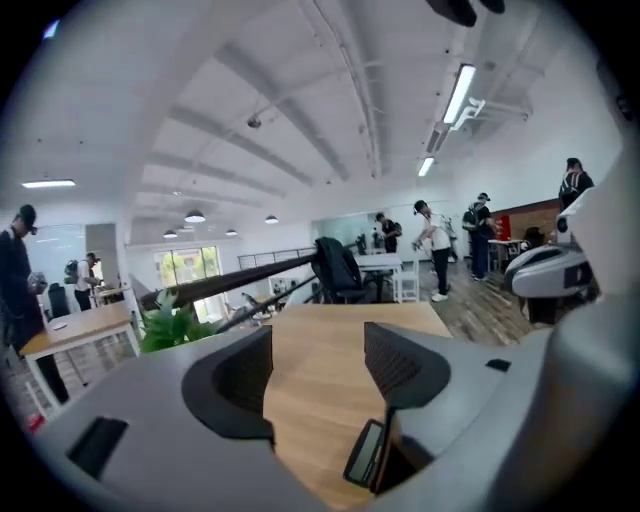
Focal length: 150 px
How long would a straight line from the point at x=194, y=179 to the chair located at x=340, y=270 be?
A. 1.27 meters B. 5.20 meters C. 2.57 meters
B
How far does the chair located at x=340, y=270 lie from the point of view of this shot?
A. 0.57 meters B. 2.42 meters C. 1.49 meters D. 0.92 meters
C
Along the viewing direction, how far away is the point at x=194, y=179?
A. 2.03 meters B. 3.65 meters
B
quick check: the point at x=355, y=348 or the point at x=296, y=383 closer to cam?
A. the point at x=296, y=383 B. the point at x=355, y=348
A
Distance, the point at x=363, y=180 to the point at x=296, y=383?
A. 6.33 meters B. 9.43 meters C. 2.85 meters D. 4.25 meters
A
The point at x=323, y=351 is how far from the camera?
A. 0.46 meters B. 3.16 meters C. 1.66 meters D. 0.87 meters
A
